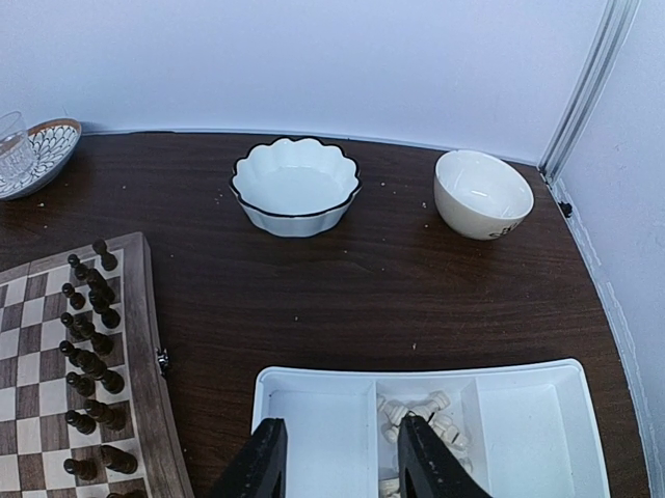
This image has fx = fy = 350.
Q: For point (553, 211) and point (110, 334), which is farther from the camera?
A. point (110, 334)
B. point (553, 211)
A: B.
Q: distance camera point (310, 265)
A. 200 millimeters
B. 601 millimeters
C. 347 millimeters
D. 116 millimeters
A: C.
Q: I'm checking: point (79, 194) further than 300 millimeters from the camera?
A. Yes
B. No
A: A.
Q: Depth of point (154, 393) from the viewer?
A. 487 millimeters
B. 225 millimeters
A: B.
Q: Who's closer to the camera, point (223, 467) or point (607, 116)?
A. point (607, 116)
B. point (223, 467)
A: B.
